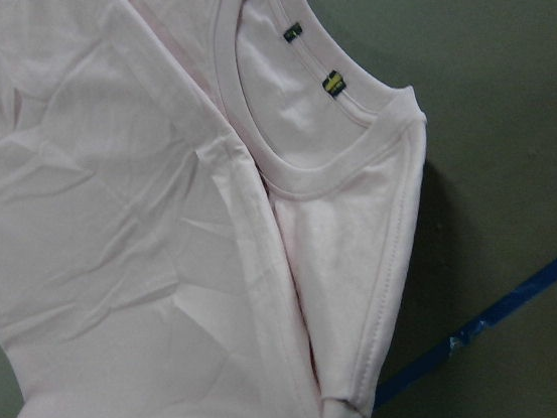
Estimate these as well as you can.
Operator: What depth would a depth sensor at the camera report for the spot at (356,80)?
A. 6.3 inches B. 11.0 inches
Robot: B
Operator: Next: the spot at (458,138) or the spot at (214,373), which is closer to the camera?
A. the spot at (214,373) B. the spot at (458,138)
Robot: B
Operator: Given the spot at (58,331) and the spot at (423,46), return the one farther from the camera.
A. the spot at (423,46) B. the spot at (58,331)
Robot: B
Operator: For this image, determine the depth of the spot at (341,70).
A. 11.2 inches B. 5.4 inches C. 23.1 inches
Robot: A
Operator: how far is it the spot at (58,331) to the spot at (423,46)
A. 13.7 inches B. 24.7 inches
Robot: A
